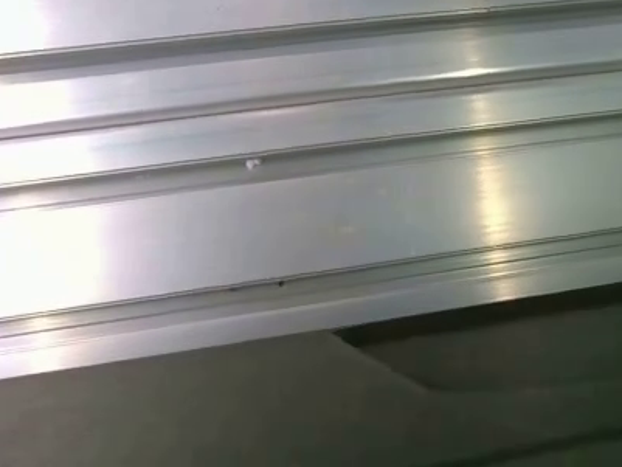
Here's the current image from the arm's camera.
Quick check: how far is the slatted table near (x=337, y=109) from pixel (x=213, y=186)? The distance is about 0.048 m.
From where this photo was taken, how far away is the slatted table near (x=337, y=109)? Roughly 0.203 m.
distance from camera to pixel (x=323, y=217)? It's about 0.202 m away.
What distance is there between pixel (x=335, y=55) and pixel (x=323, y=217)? I'd say 0.054 m.
